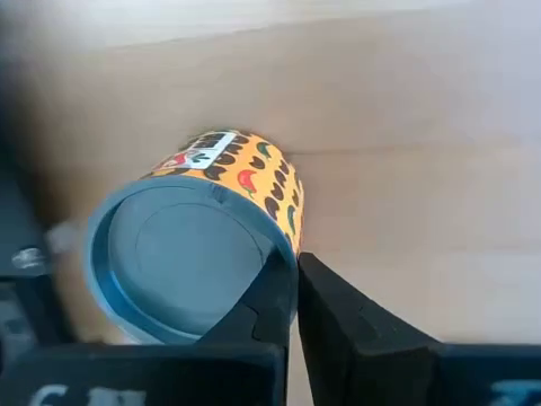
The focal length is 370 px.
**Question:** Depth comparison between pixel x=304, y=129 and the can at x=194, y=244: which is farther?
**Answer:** pixel x=304, y=129

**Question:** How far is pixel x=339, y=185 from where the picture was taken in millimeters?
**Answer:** 152

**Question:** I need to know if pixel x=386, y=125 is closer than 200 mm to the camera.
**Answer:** Yes

